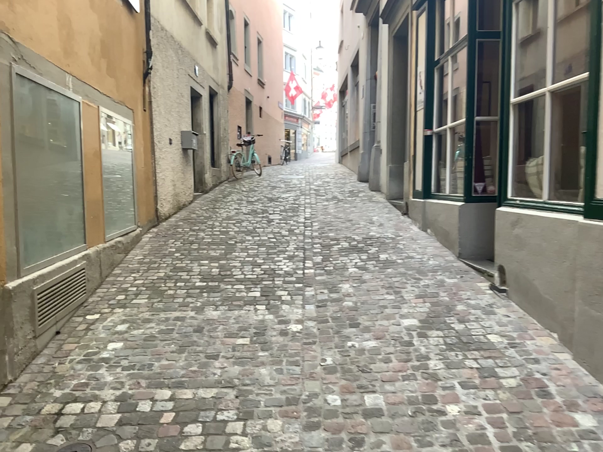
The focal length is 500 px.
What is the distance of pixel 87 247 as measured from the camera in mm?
4102

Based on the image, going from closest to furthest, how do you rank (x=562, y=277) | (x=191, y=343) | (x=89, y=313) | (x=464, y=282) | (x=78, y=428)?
(x=78, y=428) → (x=562, y=277) → (x=191, y=343) → (x=89, y=313) → (x=464, y=282)

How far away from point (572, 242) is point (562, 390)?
2.67 feet

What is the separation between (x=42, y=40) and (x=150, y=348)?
2.12 metres

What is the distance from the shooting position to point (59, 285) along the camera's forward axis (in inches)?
135

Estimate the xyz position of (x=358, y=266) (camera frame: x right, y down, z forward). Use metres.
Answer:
(0.58, 0.38, 4.75)

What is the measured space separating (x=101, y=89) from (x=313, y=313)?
285 cm

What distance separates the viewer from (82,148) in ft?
13.5

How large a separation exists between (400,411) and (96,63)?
3.90 m

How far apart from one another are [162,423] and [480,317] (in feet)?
7.06

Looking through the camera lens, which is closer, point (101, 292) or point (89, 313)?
point (89, 313)

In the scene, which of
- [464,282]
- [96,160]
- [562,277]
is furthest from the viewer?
[96,160]

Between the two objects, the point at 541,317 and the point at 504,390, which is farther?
the point at 541,317

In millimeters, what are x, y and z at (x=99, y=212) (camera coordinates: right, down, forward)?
(-1738, -126, 4422)

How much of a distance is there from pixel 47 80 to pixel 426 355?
302 centimetres

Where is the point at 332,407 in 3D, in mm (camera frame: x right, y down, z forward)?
(173, 880, 2443)

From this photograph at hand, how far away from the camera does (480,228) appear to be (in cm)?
455

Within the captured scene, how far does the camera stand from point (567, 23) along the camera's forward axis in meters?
3.58

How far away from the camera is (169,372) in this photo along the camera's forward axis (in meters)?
2.86

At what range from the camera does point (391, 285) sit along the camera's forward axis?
165 inches

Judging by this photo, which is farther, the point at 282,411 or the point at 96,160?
the point at 96,160

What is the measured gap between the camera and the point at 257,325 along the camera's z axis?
11.4 feet

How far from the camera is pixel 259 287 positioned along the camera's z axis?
4234 mm
